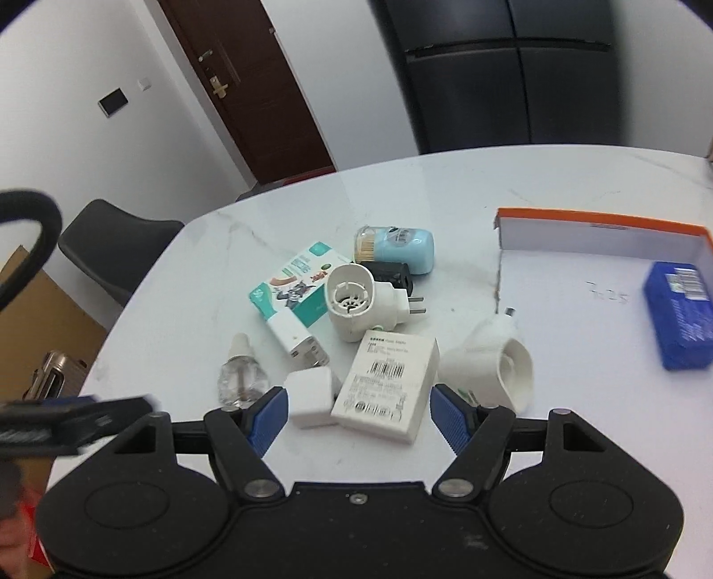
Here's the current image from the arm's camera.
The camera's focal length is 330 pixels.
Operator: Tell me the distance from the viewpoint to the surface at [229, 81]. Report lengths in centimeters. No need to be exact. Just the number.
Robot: 176
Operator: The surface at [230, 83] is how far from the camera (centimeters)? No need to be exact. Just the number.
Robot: 178
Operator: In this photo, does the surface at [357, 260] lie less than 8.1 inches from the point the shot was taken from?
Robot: No
